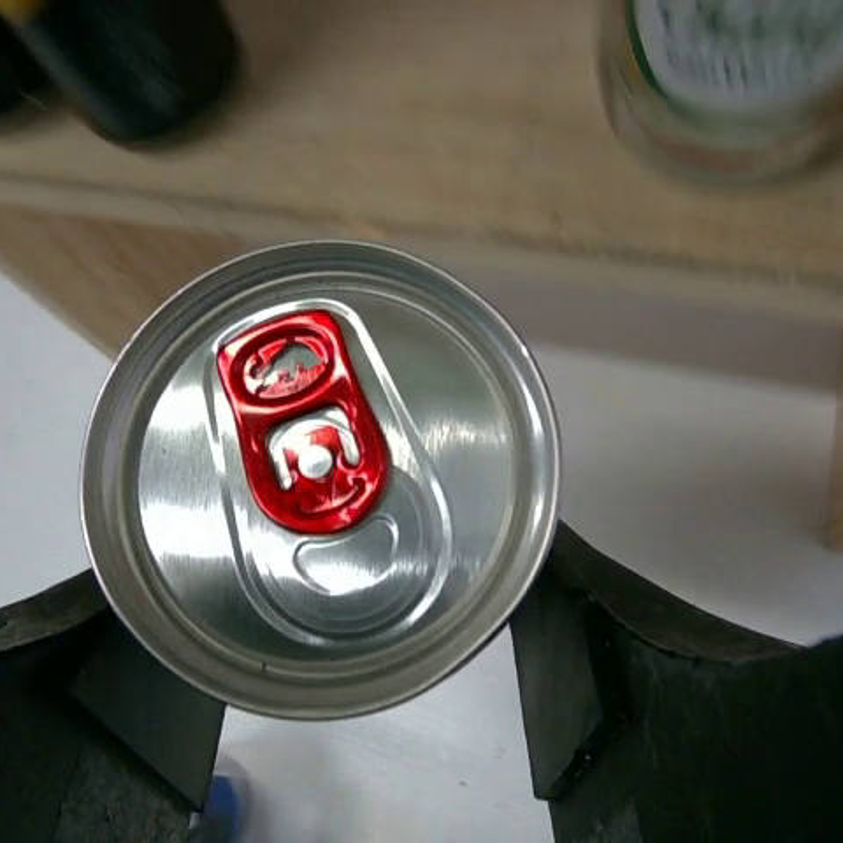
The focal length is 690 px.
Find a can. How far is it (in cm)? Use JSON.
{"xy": [322, 464], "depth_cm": 8.4}
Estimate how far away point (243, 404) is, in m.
0.086
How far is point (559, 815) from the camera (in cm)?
9.3
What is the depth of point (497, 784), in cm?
31.9
